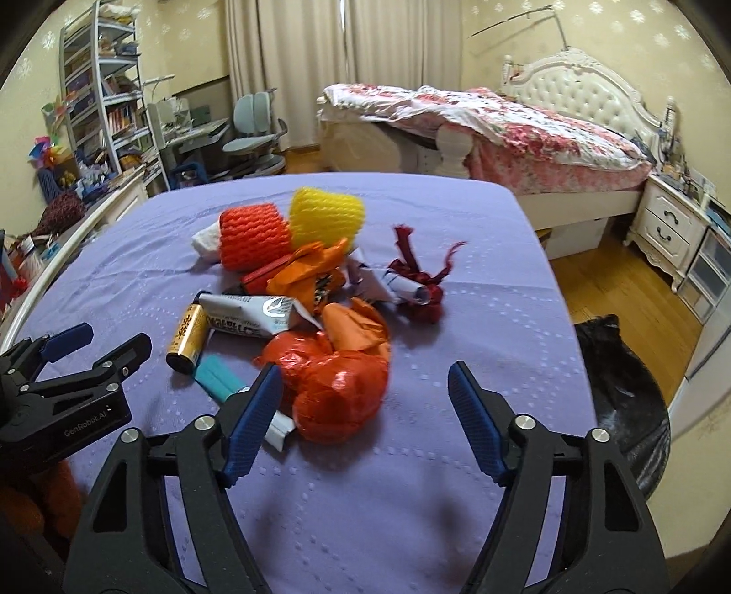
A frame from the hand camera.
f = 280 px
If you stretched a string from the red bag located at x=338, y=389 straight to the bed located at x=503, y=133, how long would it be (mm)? 795 millimeters
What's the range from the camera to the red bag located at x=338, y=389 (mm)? 116 millimeters
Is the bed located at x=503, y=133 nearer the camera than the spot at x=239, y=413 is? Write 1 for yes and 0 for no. 0
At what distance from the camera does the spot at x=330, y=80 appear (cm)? 217.2 centimeters
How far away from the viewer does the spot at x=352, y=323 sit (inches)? 7.0 inches
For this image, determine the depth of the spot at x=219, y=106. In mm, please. 2027 millimeters
